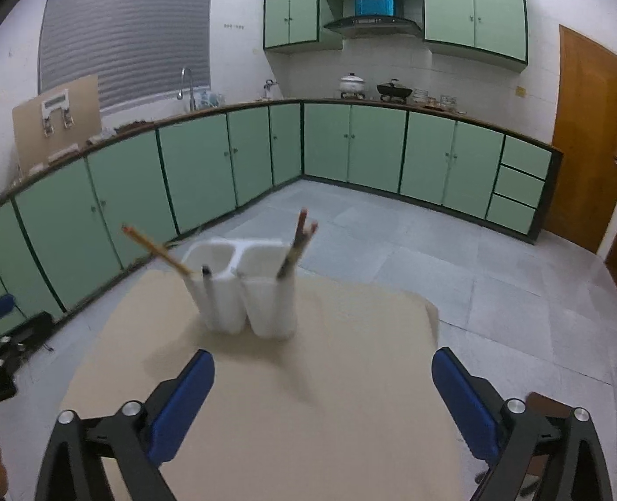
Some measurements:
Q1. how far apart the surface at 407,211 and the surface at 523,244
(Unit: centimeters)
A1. 97.8 centimeters.

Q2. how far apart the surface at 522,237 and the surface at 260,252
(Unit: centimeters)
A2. 211.9 centimeters.

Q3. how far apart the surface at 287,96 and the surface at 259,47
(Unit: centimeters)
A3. 70.6 centimeters.

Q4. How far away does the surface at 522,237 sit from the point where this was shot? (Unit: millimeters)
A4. 1612 millimeters.

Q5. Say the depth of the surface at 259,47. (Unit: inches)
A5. 83.4 inches.

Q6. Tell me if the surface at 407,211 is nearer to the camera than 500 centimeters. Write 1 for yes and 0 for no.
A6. 1

